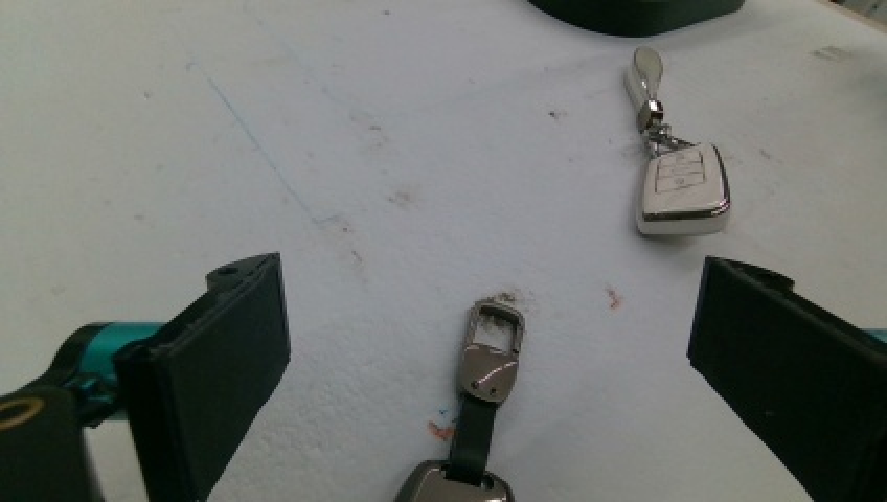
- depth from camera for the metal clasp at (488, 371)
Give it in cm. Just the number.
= 16.2
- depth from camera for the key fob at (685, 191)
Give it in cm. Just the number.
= 22.2
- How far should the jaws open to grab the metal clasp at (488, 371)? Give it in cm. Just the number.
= 1.9
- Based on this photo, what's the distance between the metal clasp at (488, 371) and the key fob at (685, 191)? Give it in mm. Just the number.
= 139
